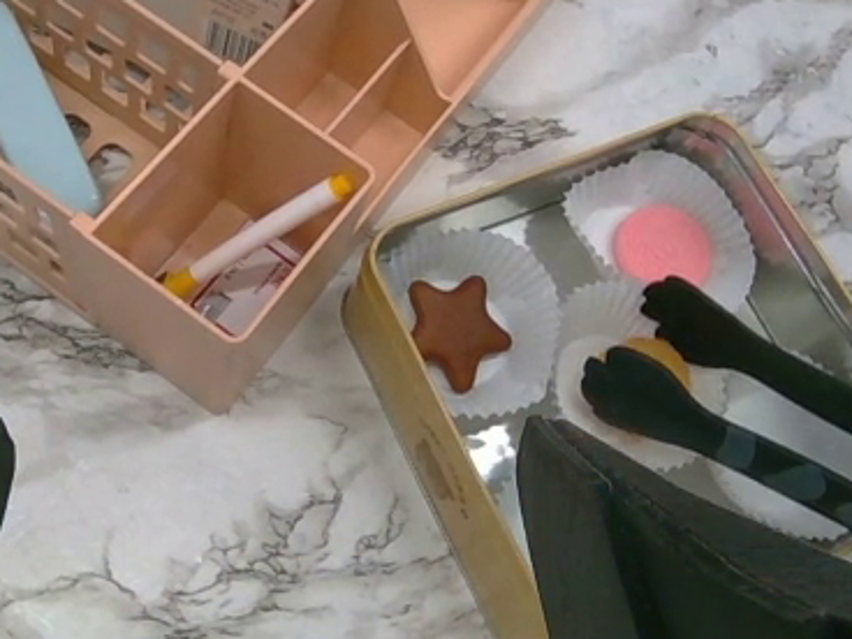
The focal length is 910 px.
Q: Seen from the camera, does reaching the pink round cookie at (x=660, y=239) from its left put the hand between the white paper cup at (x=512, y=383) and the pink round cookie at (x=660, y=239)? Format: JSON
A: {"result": "yes"}
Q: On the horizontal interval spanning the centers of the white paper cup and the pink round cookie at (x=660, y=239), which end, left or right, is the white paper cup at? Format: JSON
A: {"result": "left"}
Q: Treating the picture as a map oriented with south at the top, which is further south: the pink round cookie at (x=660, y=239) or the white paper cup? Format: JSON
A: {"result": "the pink round cookie"}
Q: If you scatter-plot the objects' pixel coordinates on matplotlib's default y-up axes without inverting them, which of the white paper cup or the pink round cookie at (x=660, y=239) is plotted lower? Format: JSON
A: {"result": "the pink round cookie"}
